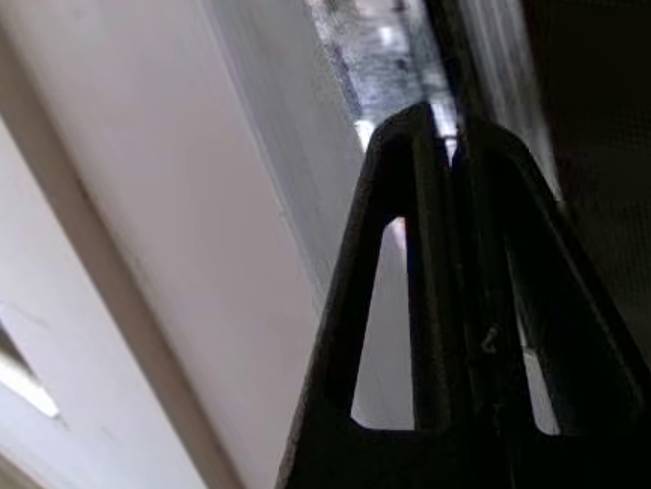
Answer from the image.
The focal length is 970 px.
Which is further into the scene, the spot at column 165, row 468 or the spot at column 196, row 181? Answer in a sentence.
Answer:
The spot at column 165, row 468 is further away.
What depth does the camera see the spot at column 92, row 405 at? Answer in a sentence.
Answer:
The camera is 123.8 cm from the spot at column 92, row 405.
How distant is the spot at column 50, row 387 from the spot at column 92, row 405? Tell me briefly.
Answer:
Around 14.2 cm.
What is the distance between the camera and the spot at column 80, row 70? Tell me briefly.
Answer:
72.9 cm.
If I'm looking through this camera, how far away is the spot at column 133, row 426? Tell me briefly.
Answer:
About 116.6 cm from the camera.
